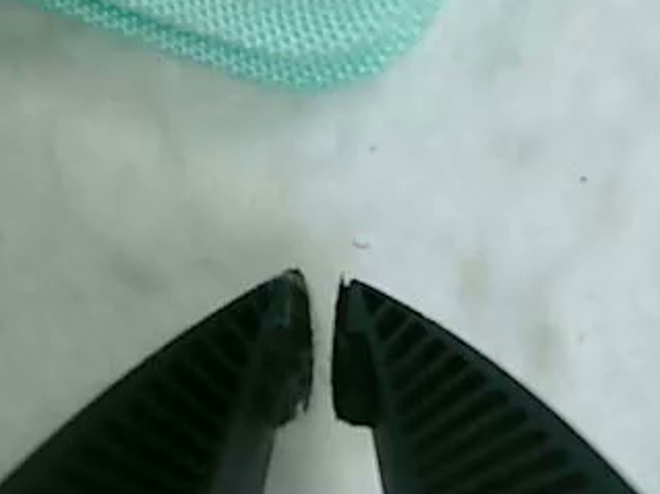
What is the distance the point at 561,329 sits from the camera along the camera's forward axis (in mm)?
157

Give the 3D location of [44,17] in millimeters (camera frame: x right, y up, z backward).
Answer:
(-49, 40, -160)

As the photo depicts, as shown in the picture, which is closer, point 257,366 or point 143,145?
point 257,366

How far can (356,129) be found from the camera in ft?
0.52

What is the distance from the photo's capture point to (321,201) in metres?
0.16

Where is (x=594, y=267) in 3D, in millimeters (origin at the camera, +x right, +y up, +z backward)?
(44, -3, -157)

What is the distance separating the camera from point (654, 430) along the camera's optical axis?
156 millimetres

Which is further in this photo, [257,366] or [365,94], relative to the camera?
[365,94]

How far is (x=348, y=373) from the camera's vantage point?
0.414ft

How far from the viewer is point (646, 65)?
6.19 inches

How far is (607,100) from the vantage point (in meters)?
0.16

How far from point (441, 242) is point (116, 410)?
0.227 feet

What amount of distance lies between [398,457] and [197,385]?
0.086ft

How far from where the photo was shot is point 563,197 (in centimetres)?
15.8

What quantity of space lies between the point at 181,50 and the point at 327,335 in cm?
5.4

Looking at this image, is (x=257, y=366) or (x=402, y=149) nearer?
(x=257, y=366)

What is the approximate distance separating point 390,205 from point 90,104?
0.05 metres

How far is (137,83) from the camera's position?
0.16 meters

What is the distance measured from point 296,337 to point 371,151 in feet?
0.14

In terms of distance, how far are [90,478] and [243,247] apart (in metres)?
0.07

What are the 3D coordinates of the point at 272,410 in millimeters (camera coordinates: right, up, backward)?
(-7, -20, -119)
